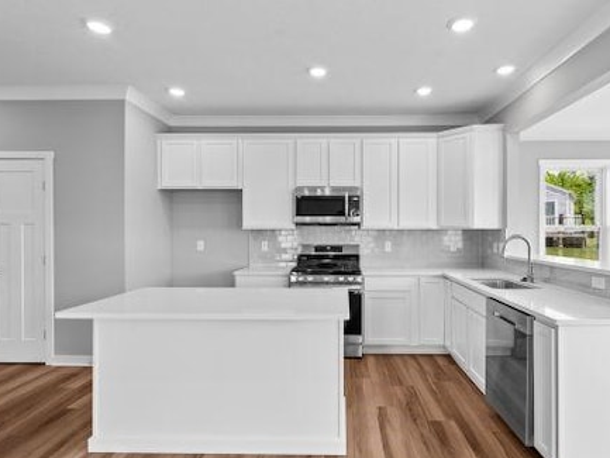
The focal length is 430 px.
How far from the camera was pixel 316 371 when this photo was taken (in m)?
2.56

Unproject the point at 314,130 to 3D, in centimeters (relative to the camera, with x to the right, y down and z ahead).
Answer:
(14, -118, 520)

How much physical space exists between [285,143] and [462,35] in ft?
7.92

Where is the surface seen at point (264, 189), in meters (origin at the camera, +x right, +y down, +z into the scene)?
(-0.44, -0.45, 4.97)

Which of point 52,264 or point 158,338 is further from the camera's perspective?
point 52,264

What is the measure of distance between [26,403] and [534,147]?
226 inches

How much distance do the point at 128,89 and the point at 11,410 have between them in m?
2.87

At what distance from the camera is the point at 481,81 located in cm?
385

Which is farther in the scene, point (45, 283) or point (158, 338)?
point (45, 283)

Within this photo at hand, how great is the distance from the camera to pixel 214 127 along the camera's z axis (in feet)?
17.4

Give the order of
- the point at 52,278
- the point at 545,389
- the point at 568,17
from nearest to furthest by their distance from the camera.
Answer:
the point at 545,389, the point at 568,17, the point at 52,278

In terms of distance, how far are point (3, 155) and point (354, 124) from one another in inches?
142

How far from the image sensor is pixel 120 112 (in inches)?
171

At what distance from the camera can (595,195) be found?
5120mm

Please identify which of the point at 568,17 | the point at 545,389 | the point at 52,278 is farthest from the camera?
the point at 52,278

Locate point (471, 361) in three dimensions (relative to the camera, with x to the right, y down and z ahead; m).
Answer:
(1.43, 1.14, 3.57)

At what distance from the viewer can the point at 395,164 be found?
4.82 meters

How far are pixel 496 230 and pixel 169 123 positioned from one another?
13.0ft

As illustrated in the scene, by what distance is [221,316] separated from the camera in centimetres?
242

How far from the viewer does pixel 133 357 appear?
2658 millimetres

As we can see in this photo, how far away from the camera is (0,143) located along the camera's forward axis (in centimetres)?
451

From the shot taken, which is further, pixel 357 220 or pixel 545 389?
pixel 357 220

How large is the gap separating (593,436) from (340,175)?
11.3 feet
